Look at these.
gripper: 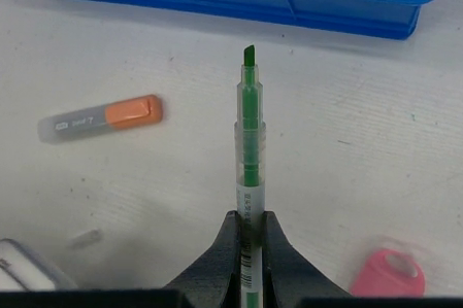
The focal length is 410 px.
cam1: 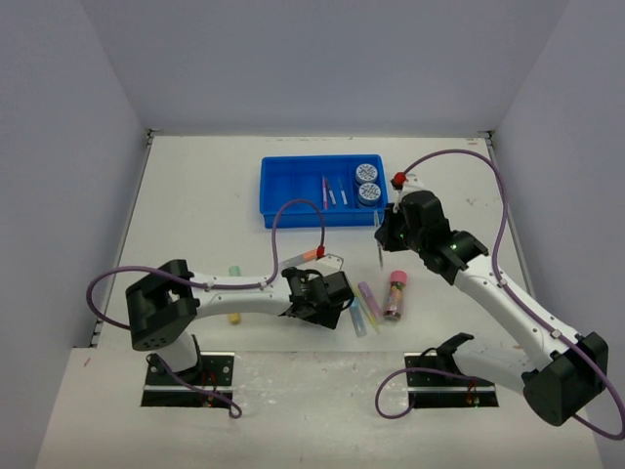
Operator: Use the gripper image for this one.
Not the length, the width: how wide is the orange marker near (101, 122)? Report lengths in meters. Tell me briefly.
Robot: Probably around 0.024m.
